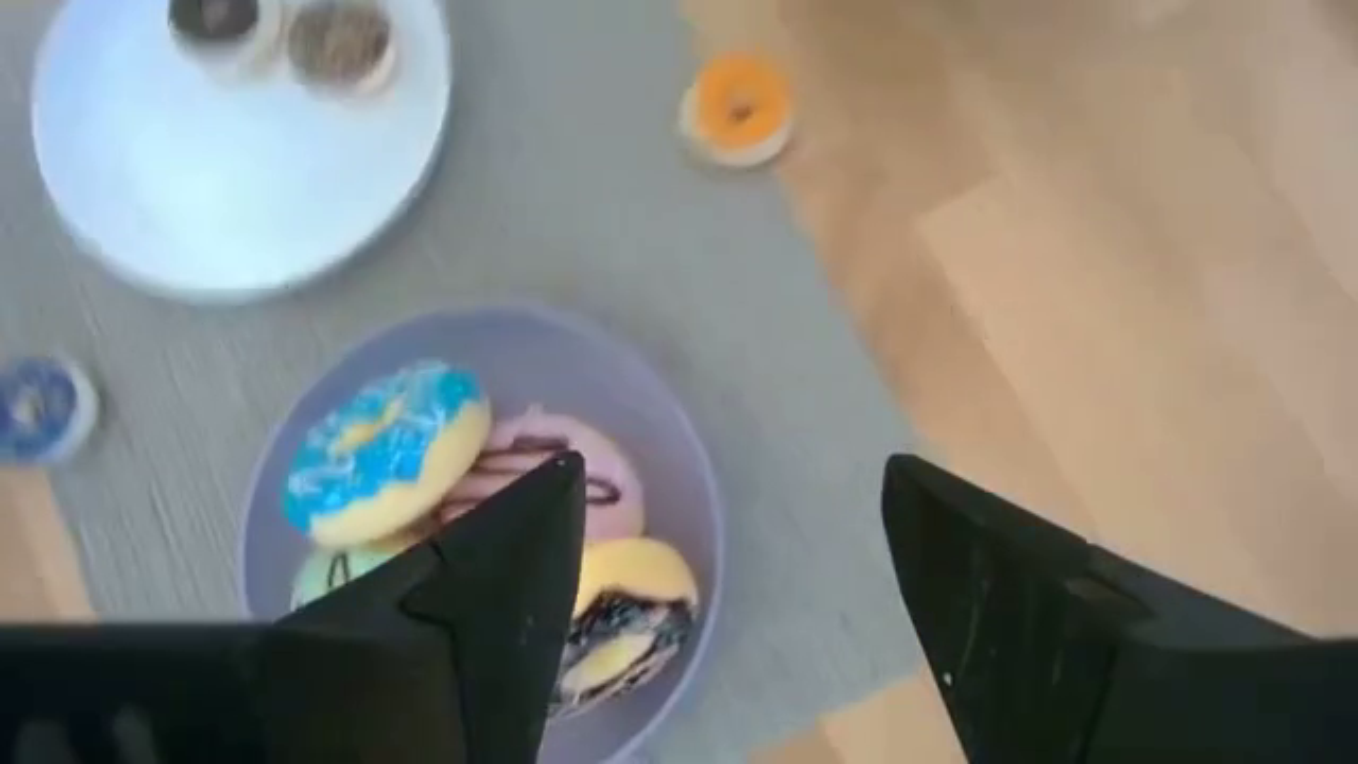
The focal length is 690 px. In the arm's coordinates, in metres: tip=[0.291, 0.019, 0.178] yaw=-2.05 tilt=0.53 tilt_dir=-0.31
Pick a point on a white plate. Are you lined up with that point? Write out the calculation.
White plate: at (228, 183)
Spot straight below the gripper: (746, 500)
Offset right in the picture ~ -0.250 m
Offset up in the picture ~ 0.150 m
Picture right, in the arm's axes = (cos(yaw), sin(yaw)) = (cos(-2.05), sin(-2.05)) = (-0.461, -0.887)
Picture up, in the arm's axes = (-sin(yaw), cos(yaw)) = (0.887, -0.461)
Move = offset right * picture right + offset up * picture up = -0.250 * (-0.461, -0.887) + 0.150 * (0.887, -0.461) = (0.248, 0.153) m
Target = tip + move = (0.291, 0.019) + (0.248, 0.153) = (0.539, 0.172) m
Distance to move = sqrt(0.248**2 + 0.153**2) = 0.291 m
Lined up (within 0.02 m)? 0.291 >= 0.02, so no
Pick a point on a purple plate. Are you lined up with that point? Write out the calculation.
Purple plate: at (544, 359)
Spot straight below the gripper: (746, 500)
Offset right in the picture ~ -0.088 m
Offset up in the picture ~ 0.061 m
Picture right, in the arm's axes = (cos(yaw), sin(yaw)) = (cos(-2.05), sin(-2.05)) = (-0.461, -0.887)
Picture up, in the arm's axes = (-sin(yaw), cos(yaw)) = (0.887, -0.461)
Move = offset right * picture right + offset up * picture up = -0.088 * (-0.461, -0.887) + 0.061 * (0.887, -0.461) = (0.095, 0.050) m
Target = tip + move = (0.291, 0.019) + (0.095, 0.050) = (0.386, 0.069) m
Distance to move = sqrt(0.095**2 + 0.050**2) = 0.107 m
Lined up (within 0.02 m)? 0.107 >= 0.02, so no
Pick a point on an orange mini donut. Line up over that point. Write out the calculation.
Orange mini donut: at (737, 98)
Spot straight below the gripper: (746, 500)
Offset right in the picture ~ -0.002 m
Offset up in the picture ~ 0.178 m
Picture right, in the arm's axes = (cos(yaw), sin(yaw)) = (cos(-2.05), sin(-2.05)) = (-0.461, -0.887)
Picture up, in the arm's axes = (-sin(yaw), cos(yaw)) = (0.887, -0.461)
Move = offset right * picture right + offset up * picture up = -0.002 * (-0.461, -0.887) + 0.178 * (0.887, -0.461) = (0.159, -0.080) m
Target = tip + move = (0.291, 0.019) + (0.159, -0.080) = (0.450, -0.061) m
Distance to move = sqrt(0.159**2 + (-0.080)**2) = 0.178 m
Lined up already (within 0.02 m)? 0.178 >= 0.02, so no
